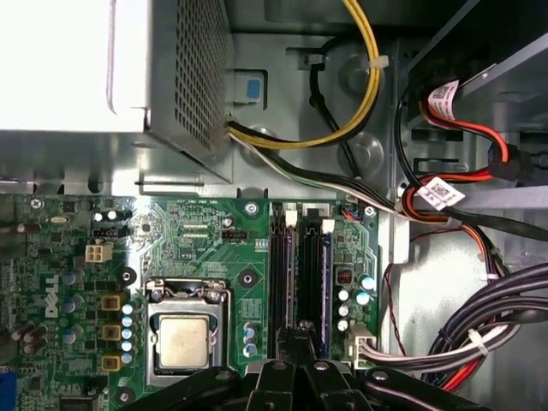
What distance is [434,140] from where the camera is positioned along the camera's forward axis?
216 mm

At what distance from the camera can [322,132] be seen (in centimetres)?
22.1

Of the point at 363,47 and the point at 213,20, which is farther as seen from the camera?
the point at 363,47

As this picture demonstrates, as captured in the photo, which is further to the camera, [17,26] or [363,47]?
[363,47]

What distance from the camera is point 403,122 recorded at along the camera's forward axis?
21.7 cm

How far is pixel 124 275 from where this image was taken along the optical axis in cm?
20.8

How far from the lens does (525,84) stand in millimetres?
136

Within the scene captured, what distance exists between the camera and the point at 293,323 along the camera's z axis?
20.3 centimetres

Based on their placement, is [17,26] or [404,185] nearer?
[17,26]

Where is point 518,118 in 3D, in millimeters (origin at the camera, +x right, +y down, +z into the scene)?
(135, -50, 184)

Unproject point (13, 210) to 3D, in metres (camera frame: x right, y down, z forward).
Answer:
(-0.160, 0.000, 0.207)

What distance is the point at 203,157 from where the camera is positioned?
0.13 metres

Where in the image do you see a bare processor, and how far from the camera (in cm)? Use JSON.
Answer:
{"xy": [184, 341], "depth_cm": 20.4}

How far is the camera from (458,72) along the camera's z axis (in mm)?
148

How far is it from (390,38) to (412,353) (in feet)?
0.68

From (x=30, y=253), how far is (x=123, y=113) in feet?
0.63

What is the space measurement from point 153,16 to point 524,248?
180 mm

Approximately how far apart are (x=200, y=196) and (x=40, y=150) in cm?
12.3
